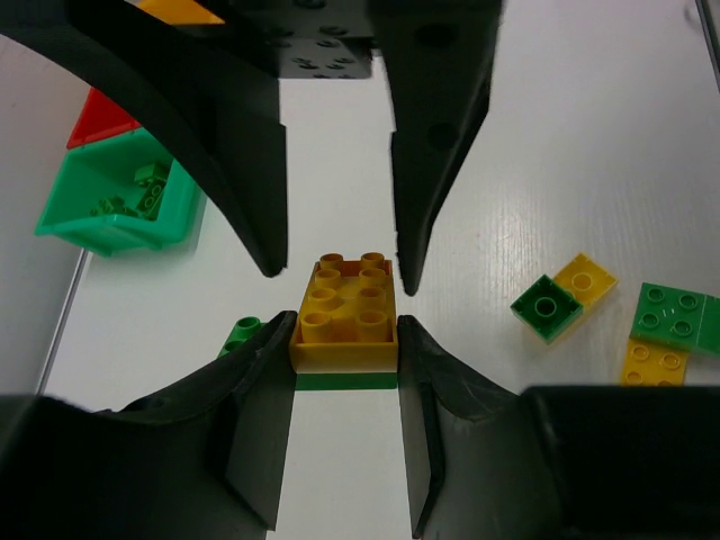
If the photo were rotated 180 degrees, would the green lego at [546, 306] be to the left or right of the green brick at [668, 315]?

right

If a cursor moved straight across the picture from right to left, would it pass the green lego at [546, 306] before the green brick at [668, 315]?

no

